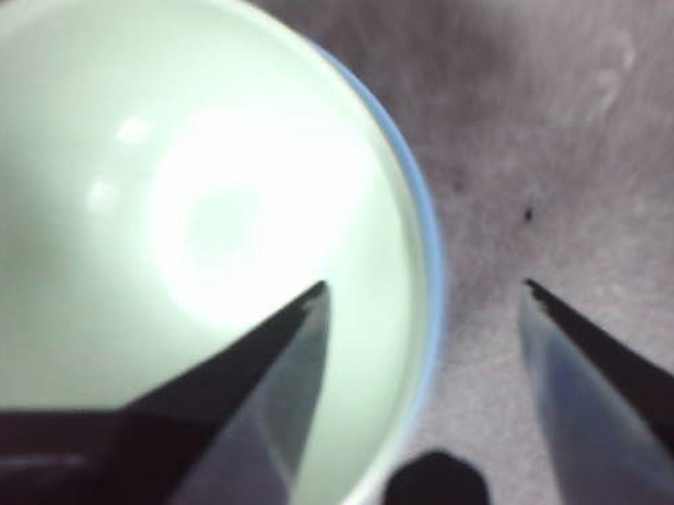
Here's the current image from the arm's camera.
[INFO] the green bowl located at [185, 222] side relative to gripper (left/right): left
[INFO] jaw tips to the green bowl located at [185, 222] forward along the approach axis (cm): 7.1
